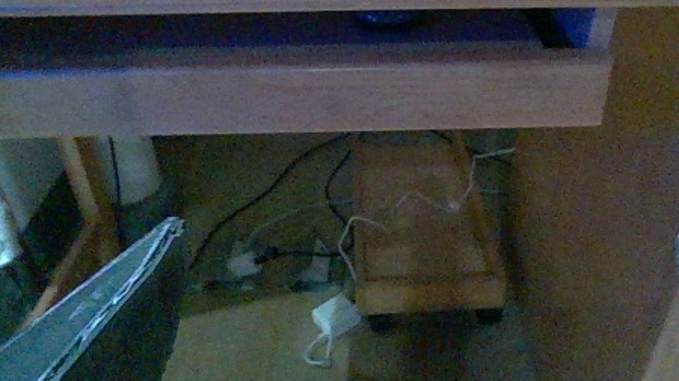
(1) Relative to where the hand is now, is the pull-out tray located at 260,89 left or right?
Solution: left
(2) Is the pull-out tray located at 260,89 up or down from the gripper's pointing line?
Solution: down
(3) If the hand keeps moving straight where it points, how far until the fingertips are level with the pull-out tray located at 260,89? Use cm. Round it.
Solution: 24 centimetres
